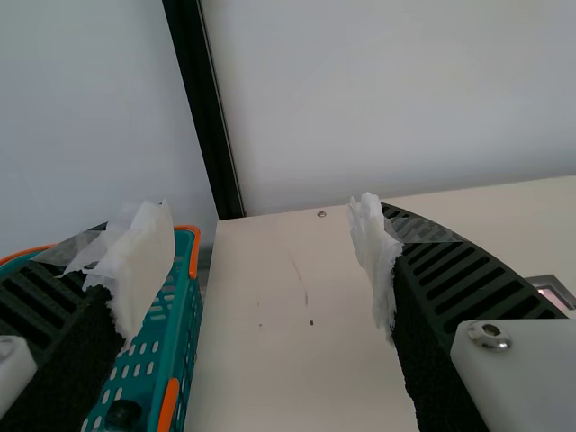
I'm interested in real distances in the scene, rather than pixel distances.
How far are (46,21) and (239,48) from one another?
250mm

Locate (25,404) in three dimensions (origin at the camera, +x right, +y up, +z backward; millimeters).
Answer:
(-50, -37, -66)

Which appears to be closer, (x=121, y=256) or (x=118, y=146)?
(x=121, y=256)

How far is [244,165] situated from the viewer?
584 millimetres

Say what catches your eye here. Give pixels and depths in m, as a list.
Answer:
- basket (185,337): 0.357 m

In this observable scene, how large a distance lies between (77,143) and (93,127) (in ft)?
0.133

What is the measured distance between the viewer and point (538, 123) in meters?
0.574

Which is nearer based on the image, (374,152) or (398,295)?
(398,295)

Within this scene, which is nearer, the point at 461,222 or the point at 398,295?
the point at 398,295

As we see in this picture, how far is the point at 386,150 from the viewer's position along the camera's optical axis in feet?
1.920

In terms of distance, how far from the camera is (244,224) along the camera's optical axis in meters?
0.562

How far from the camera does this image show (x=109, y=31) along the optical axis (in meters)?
0.462

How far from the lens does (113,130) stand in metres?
0.538

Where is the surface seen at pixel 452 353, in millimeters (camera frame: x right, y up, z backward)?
(32, -28, -68)

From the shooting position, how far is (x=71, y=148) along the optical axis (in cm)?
54.8

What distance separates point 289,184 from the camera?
610 mm

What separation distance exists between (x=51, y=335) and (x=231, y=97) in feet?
1.608

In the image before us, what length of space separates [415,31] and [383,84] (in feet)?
0.259
